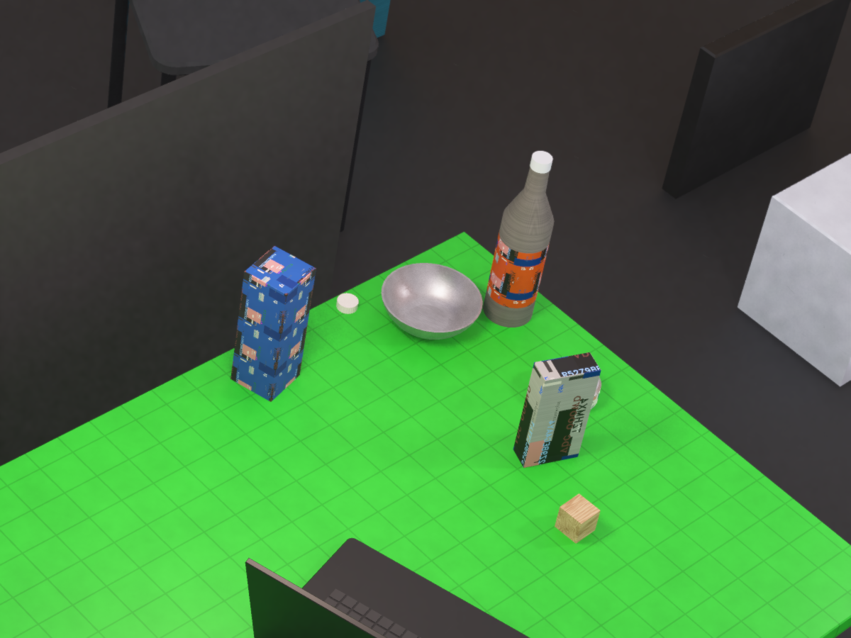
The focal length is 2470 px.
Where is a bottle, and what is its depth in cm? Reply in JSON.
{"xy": [521, 249], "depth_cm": 362.3}
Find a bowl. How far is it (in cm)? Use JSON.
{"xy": [431, 300], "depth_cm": 373.8}
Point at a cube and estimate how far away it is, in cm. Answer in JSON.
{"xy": [577, 518], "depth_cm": 340.0}
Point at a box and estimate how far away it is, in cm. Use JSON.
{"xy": [556, 409], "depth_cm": 344.9}
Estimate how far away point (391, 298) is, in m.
3.702
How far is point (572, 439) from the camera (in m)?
3.511
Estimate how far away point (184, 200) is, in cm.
378.6
